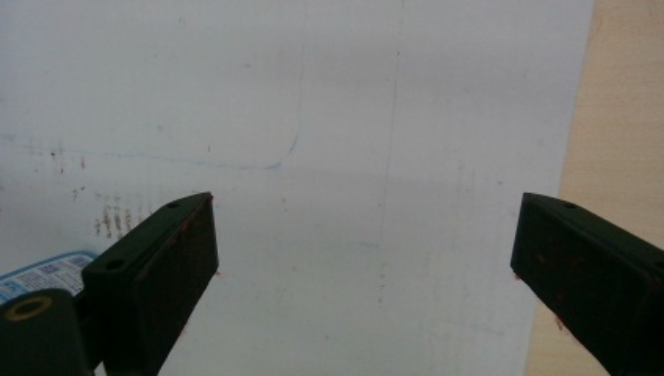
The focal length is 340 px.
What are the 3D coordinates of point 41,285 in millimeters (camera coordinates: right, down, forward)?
(-199, 66, 232)

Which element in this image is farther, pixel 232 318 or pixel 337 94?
pixel 232 318

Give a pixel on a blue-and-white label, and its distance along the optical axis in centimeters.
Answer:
[39,274], 23.8 centimeters

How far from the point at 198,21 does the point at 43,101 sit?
0.486 ft

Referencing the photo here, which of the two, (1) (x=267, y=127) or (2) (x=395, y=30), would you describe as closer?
(2) (x=395, y=30)

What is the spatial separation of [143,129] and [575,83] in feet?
0.990

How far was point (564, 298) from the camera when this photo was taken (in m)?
0.077

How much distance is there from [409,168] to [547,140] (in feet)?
0.290

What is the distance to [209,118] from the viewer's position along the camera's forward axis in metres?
0.251

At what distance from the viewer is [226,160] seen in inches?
9.97

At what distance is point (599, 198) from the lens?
225mm

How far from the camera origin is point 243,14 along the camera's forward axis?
9.31 inches

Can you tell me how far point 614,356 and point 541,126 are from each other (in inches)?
7.30

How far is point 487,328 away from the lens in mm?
239

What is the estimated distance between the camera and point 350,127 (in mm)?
235

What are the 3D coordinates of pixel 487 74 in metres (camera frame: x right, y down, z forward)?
(0.101, -0.074, 0.217)

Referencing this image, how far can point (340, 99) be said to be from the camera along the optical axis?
0.767 ft

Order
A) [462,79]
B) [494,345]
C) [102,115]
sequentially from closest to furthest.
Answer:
1. [462,79]
2. [494,345]
3. [102,115]
